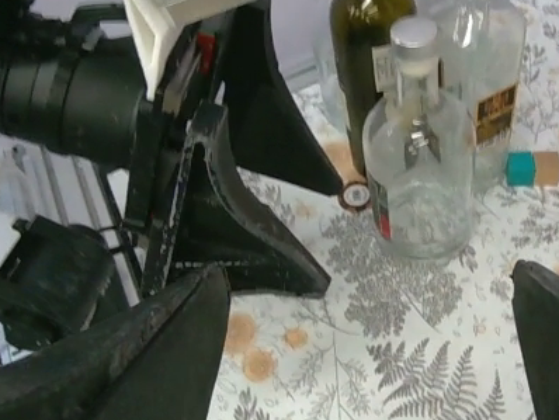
(1) False or true: the grey cap at pixel x=413, y=30 is not smaller than the bottle at pixel x=417, y=135 in real life?
Solution: False
(2) Is the statement that the bottle at pixel x=417, y=135 outsizes the grey cap at pixel x=413, y=30 in real life untrue?
Solution: No
